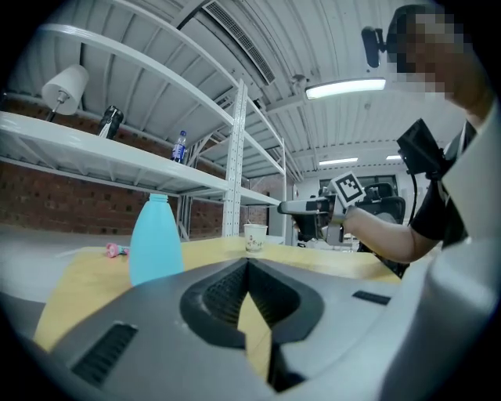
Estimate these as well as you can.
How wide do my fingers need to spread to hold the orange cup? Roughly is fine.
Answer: I can't see the orange cup here.
